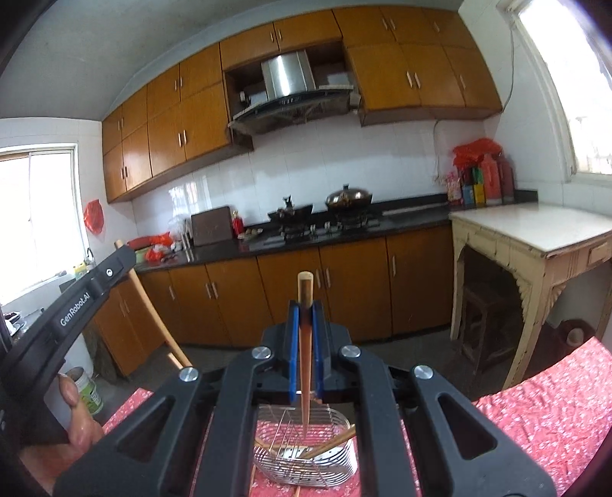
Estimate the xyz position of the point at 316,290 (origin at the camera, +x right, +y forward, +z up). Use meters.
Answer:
(0.065, 1.323, -0.234)

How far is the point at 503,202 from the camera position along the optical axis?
115.2 cm

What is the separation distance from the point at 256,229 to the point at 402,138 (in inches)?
52.30

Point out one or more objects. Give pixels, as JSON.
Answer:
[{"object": "cream side table", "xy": [536, 229]}, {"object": "wire basket", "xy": [337, 466]}, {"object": "red floral cloth", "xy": [542, 412]}]

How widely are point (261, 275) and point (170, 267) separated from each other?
702 mm

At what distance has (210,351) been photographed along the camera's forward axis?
157.8 cm

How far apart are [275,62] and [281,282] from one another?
1477 mm

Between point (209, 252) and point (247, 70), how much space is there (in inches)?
54.63

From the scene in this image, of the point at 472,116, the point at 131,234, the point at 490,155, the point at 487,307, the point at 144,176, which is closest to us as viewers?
the point at 487,307

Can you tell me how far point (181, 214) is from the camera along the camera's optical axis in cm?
196.9

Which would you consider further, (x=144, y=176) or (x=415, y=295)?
(x=144, y=176)

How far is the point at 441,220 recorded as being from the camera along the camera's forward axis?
110.5 centimetres

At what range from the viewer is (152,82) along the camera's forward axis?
4.346ft

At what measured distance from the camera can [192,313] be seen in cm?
153.2

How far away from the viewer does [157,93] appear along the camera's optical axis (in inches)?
53.11

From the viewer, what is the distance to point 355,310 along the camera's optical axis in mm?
1321

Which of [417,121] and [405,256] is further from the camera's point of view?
[417,121]

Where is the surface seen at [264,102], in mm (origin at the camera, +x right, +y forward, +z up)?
(-245, 1192, 878)
